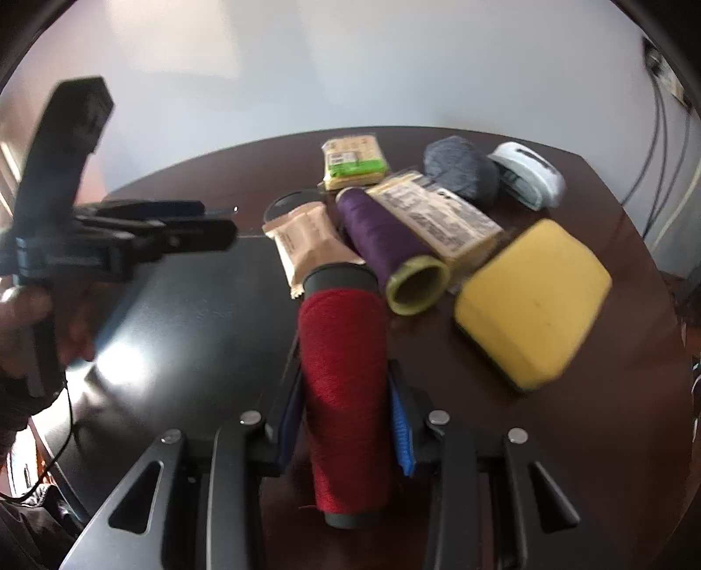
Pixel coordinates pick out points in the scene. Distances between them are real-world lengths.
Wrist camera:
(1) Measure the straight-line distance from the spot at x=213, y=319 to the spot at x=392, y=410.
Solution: 14.7 cm
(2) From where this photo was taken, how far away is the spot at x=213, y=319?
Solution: 18.3 cm
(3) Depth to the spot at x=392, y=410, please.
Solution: 9.4 cm
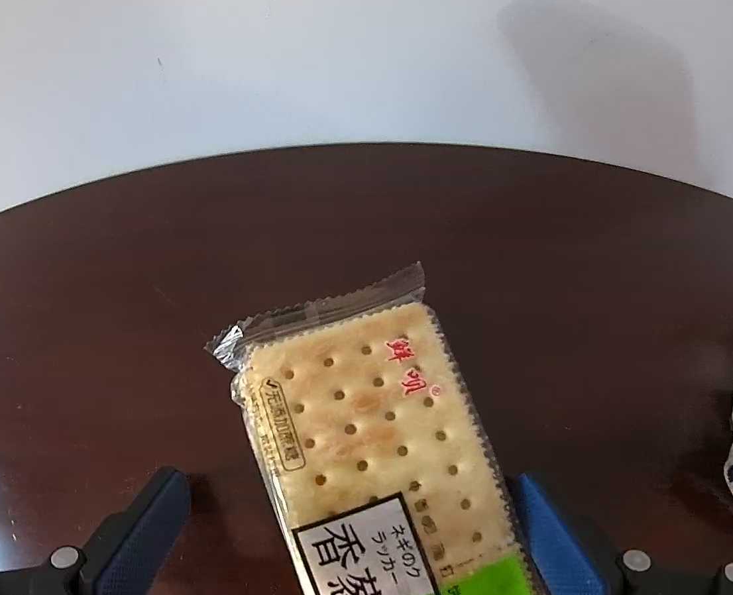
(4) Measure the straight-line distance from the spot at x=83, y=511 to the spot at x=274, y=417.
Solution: 10.2 cm
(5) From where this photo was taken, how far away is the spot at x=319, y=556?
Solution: 8.6 cm
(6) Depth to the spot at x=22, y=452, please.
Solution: 12.6 cm
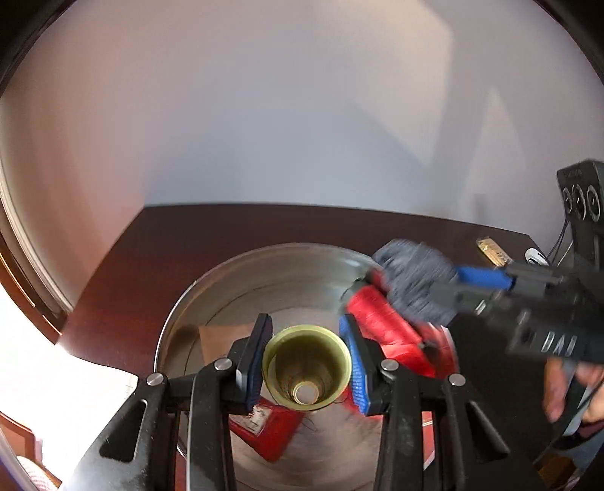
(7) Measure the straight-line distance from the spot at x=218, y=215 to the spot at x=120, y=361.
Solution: 32.5 cm
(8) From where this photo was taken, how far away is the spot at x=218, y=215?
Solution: 43.9 cm
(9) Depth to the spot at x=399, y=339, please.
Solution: 19.9 cm
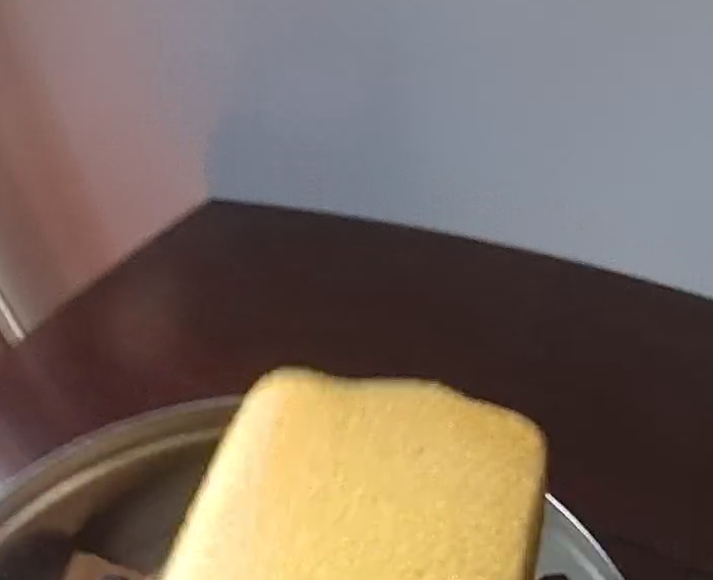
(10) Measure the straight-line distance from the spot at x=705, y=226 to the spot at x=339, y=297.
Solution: 22.0 cm
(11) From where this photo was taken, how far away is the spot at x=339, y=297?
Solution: 37.8 cm
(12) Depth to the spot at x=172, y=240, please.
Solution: 50.7 cm
